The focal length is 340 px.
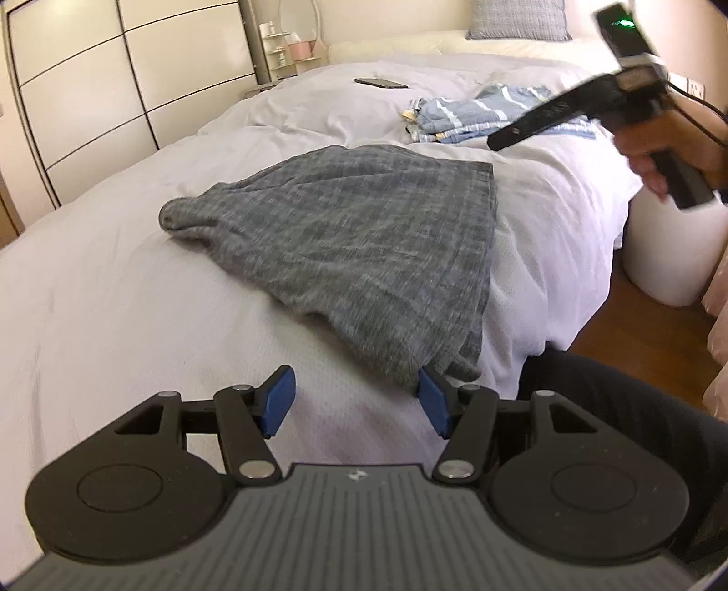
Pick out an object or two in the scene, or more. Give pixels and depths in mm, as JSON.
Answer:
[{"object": "grey garment", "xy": [346, 237], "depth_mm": 258}]

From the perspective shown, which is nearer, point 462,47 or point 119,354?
point 119,354

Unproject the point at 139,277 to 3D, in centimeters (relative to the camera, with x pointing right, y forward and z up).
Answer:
(-21.4, 28.3, 1.2)

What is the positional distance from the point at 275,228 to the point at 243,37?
104.12 inches

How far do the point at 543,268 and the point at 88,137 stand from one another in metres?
2.555

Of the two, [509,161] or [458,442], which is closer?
[458,442]

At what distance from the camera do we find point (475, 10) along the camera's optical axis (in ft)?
3.098

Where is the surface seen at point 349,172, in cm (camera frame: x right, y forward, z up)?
(-1.0, 33.9, 12.3)

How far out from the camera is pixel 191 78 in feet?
6.135

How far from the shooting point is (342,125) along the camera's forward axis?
667mm

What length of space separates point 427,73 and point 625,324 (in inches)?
38.27

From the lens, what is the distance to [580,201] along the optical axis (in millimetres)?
329

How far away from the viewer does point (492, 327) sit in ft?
0.747

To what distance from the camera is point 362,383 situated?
0.566 ft

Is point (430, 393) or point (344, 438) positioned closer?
point (430, 393)

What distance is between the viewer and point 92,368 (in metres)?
0.191

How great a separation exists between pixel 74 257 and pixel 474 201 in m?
0.627

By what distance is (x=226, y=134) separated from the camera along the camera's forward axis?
91.2 centimetres
